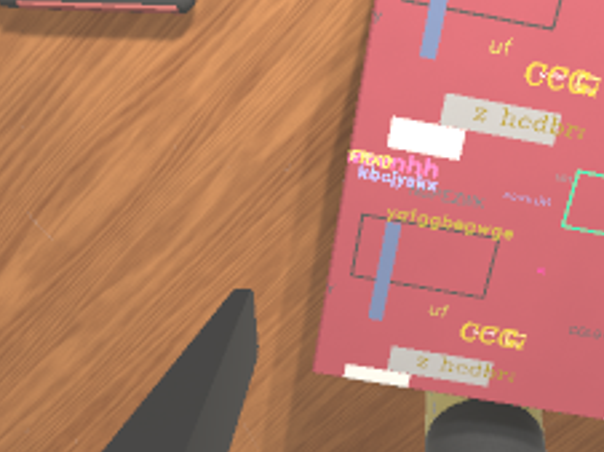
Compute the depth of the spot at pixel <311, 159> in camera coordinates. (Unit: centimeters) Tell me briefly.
36.9 centimeters or so.
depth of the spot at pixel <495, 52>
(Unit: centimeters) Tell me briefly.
23.8 centimeters from the camera.
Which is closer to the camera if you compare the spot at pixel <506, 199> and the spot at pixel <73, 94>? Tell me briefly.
Pretty sure it's the spot at pixel <506, 199>.
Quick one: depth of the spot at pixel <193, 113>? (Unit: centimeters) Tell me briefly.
Maybe 36.7 centimeters.
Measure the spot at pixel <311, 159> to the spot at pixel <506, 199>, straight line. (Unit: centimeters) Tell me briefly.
My estimate is 12.5 centimeters.
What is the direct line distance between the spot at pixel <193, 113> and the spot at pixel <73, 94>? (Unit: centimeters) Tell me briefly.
About 4.8 centimeters apart.
